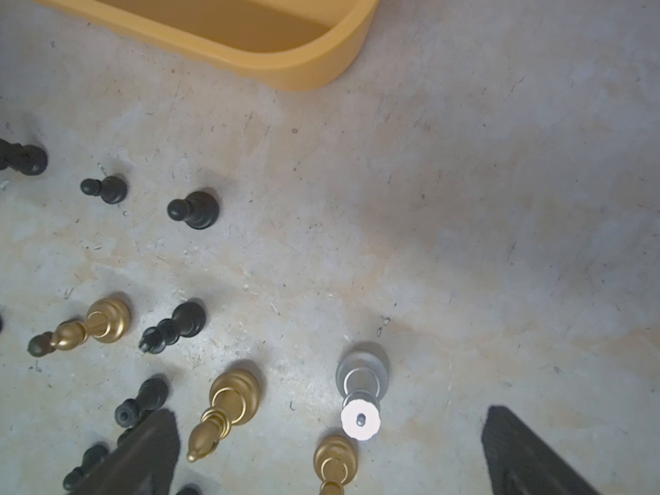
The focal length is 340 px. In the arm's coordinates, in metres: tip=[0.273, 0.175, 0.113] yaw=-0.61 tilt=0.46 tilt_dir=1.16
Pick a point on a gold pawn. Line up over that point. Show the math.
Gold pawn: at (234, 394)
Spot straight below the gripper: (353, 305)
Error right in the picture ≈ -0.065 m
Error up in the picture ≈ -0.043 m
Picture right, in the arm's axes = (cos(yaw), sin(yaw)) = (cos(-0.61), sin(-0.61)) = (0.820, -0.573)
Picture up, in the arm's axes = (-sin(yaw), cos(yaw)) = (0.573, 0.820)
Move = error right × picture right + error up × picture up = -0.065 × (0.820, -0.573) + (-0.043) × (0.573, 0.820) = (-0.078, 0.002) m
Goal = tip + move = (0.273, 0.175) + (-0.078, 0.002) = (0.195, 0.177) m
Distance to move = √((-0.078)² + 0.002²) = 0.078 m
Lined up before the move (within 0.02 m)? 0.078 ≥ 0.02, so no
